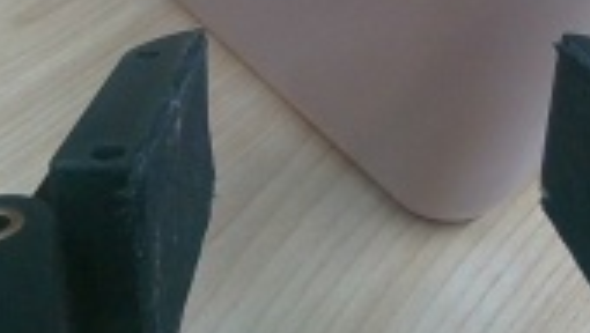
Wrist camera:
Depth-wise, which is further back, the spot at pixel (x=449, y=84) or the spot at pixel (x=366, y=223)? The spot at pixel (x=366, y=223)
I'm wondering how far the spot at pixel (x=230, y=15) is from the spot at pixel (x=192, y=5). 2.6 cm
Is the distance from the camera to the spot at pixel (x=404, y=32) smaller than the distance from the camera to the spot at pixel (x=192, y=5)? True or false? True
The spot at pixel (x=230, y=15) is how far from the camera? 21.7 cm
